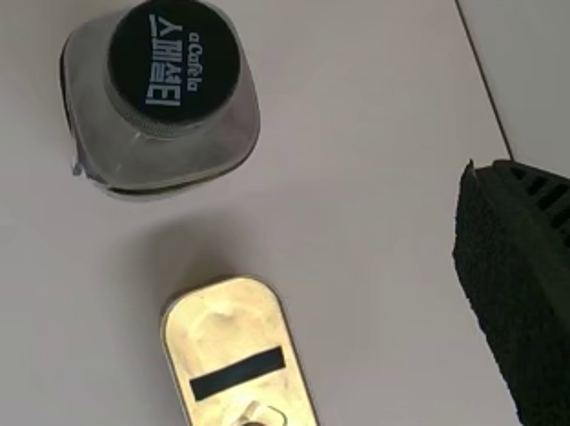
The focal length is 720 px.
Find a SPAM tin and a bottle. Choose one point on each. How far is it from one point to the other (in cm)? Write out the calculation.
SPAM tin: pixel (243, 395), depth: about 31.5 cm
Bottle: pixel (175, 75), depth: about 20.7 cm
Gap across the image: about 13.3 cm
Depth gap = 31.5 - 20.7 = 10.8 cm
Total distance = sqrt(gap across the image^2 + depth gap^2) = sqrt(13.3^2 + 10.8^2) = 17.1 cm
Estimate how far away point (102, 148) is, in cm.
23.6
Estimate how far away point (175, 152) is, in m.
0.235
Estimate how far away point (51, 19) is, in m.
0.365
